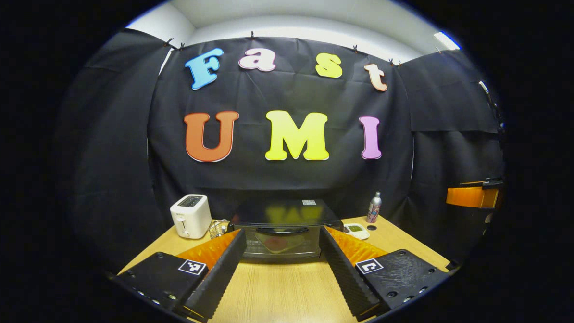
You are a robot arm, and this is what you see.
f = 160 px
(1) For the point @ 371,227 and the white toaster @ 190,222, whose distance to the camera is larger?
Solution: point @ 371,227
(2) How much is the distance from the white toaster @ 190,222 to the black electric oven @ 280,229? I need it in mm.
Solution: 365
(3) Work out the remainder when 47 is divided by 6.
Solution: The remainder is 5, because 6 times 7 is 42.
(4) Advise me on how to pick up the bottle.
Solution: Grip it gently around the middle and keep it upright as you lift it.
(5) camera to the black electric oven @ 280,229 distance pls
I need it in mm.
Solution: 353
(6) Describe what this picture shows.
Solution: A fisheye view shows a gripper's two fingers over a wooden table with a white appliance, a dark oven-like box and a bottle, in front of black curtains with colourful letters.
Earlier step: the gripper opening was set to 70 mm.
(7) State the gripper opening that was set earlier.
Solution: The gripper opening was set to 70 mm.
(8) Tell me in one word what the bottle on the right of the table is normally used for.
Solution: Drinking
